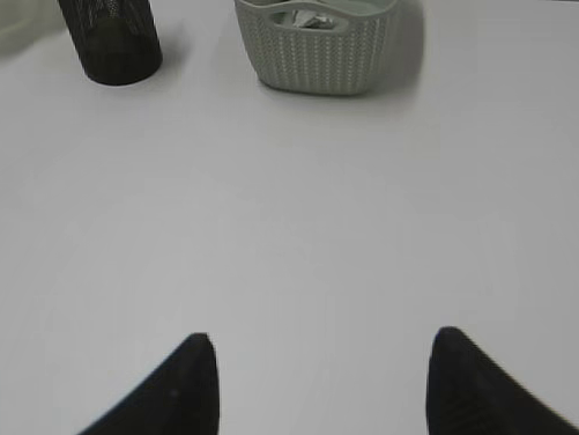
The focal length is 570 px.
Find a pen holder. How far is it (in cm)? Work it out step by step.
Location: (110, 41)
Opposite edges: (75, 47), (153, 27)
Apparent size = √((153 − 75)² + (47 − 27)²) = 81 px
Real size ≈ 7.3 cm
Depth = focal length × real size / apparent size = 570 × 7.3 / 81 = 51.4 cm
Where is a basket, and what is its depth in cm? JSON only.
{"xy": [318, 52], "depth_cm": 49.1}
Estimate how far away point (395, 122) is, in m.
0.511
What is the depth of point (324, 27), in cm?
57.8
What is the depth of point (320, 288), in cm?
39.5
